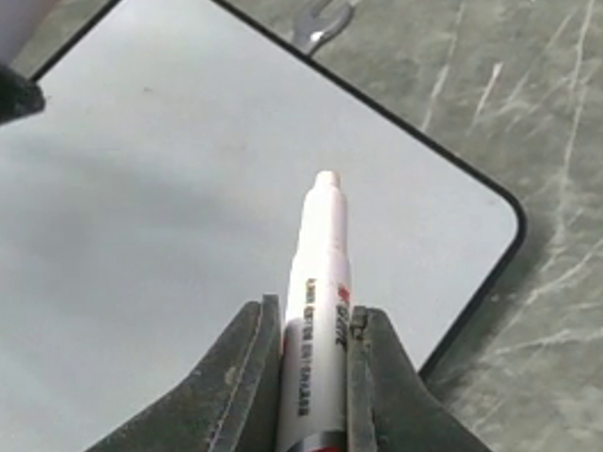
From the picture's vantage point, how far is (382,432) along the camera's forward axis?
3.74 inches

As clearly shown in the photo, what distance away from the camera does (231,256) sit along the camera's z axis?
1.880 feet

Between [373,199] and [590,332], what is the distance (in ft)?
0.48

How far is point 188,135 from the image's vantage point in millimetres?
601

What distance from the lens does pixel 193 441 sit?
0.310 feet

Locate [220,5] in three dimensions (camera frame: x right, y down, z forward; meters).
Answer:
(-0.051, -0.141, 0.634)

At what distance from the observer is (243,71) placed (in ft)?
2.02

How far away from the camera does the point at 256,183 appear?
59.0cm

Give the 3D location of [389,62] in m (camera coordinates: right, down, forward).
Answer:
(0.067, -0.123, 0.744)

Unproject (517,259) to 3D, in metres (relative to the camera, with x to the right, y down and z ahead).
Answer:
(0.132, 0.020, 0.598)

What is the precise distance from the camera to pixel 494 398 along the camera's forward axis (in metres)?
0.55

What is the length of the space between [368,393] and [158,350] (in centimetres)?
45.7

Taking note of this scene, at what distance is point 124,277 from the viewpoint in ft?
1.86

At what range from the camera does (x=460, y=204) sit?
58.8 centimetres

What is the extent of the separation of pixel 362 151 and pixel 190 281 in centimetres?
12.9

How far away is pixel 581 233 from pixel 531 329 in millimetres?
69

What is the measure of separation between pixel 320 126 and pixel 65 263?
0.17 meters
